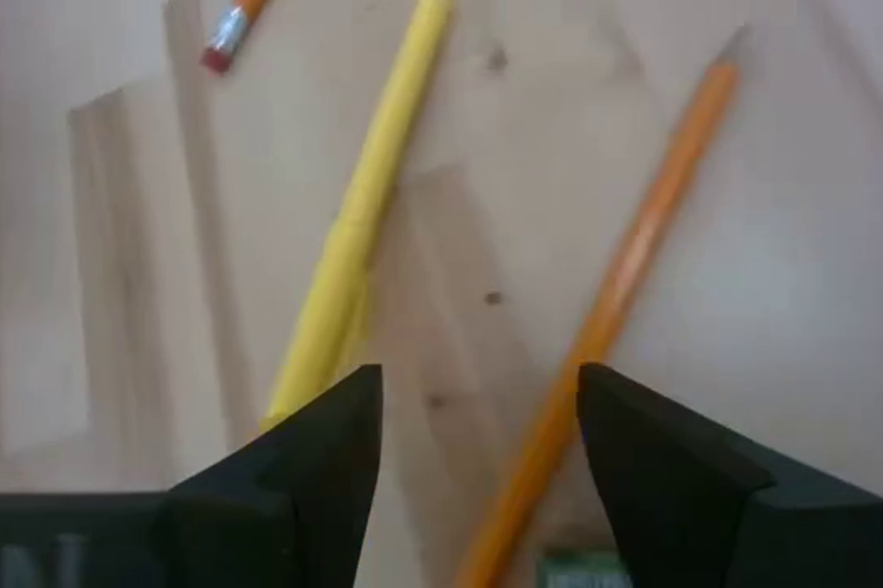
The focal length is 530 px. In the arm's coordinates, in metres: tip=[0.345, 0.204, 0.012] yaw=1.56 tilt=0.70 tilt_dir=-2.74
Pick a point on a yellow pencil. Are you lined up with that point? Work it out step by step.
Yellow pencil: pixel (357, 231)
Going straight down, the gripper lands at: (506, 394)
Gap right in the picture ≈ -0.036 m
Gap up in the picture ≈ 0.042 m
Picture right, in the arm's axes = (cos(yaw), sin(yaw)) = (cos(1.56), sin(1.56)) = (0.011, 1.000)
Picture up, in the arm's axes = (-sin(yaw), cos(yaw)) = (-1.000, 0.011)
Move = gap right · picture right + gap up · picture up = -0.036 · (0.011, 1.000) + 0.042 · (-1.000, 0.011) = (-0.042, -0.036) m
Target = tip + move = (0.345, 0.204) + (-0.042, -0.036) = (0.303, 0.168) m
Distance to move = √((-0.042)² + (-0.036)²) = 0.055 m
Lined up (within 0.02 m)? 0.055 ≥ 0.02, so no
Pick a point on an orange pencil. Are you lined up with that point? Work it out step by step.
Orange pencil: pixel (627, 302)
Going straight down, the gripper lands at: (506, 394)
Gap right in the picture ≈ 0.030 m
Gap up in the picture ≈ 0.020 m
Picture right, in the arm's axes = (cos(yaw), sin(yaw)) = (cos(1.56), sin(1.56)) = (0.011, 1.000)
Picture up, in the arm's axes = (-sin(yaw), cos(yaw)) = (-1.000, 0.011)
Move = gap right · picture right + gap up · picture up = 0.030 · (0.011, 1.000) + 0.020 · (-1.000, 0.011) = (-0.020, 0.030) m
Target = tip + move = (0.345, 0.204) + (-0.020, 0.030) = (0.325, 0.234) m
Distance to move = √((-0.020)² + 0.030²) = 0.036 m
Lined up (within 0.02 m)? 0.036 ≥ 0.02, so no
